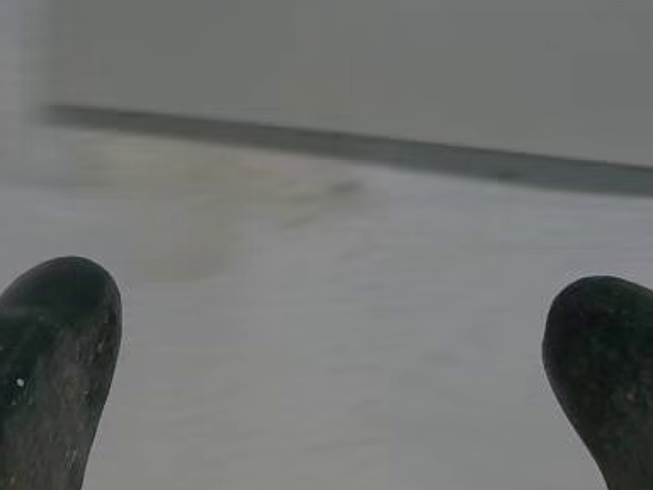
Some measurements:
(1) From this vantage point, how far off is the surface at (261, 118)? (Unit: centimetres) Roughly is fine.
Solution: 21 centimetres.
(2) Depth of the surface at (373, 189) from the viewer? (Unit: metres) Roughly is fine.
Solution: 0.23 metres.
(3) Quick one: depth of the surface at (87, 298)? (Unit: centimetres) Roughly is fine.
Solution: 9 centimetres.
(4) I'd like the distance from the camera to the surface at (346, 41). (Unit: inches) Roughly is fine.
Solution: 8 inches.
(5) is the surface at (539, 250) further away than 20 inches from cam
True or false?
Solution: False.
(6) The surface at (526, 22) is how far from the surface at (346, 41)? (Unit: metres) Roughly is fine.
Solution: 0.06 metres.
